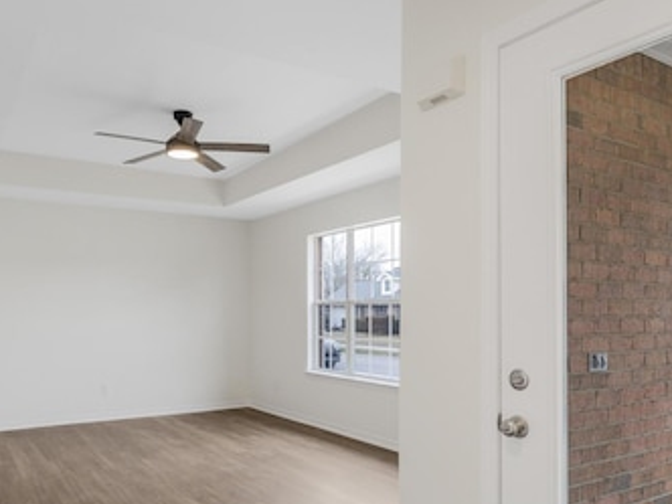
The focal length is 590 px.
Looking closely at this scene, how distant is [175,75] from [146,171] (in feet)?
8.11

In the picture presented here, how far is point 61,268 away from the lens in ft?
20.3

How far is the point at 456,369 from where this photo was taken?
2131mm

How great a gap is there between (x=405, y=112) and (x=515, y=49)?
50cm

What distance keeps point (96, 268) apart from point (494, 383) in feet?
18.1

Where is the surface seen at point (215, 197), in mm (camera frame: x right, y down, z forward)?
(-1376, -602, 6626)

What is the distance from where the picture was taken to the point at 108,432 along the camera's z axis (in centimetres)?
567

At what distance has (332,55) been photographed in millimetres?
3074

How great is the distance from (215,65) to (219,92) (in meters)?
0.46

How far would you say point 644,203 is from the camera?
70.0 inches

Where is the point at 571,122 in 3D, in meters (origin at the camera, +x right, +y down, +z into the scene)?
(0.67, -0.37, 1.90)

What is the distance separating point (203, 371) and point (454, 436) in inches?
215

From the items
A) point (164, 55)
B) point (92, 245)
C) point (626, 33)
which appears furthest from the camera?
point (92, 245)

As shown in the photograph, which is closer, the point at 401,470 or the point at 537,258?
the point at 537,258

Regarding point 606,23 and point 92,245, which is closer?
point 606,23

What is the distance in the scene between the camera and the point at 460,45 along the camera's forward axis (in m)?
2.25

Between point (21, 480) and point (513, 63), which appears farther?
point (21, 480)

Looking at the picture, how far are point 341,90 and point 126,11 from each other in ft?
6.63

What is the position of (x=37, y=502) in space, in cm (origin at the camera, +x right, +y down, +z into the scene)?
(-196, 164, 350)

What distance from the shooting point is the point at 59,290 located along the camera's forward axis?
6.15 m

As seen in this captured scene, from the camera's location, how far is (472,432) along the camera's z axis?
205 cm

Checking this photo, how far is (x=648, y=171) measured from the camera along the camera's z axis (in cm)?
179

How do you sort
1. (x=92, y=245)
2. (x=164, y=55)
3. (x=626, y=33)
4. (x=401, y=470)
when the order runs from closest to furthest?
(x=626, y=33) < (x=401, y=470) < (x=164, y=55) < (x=92, y=245)
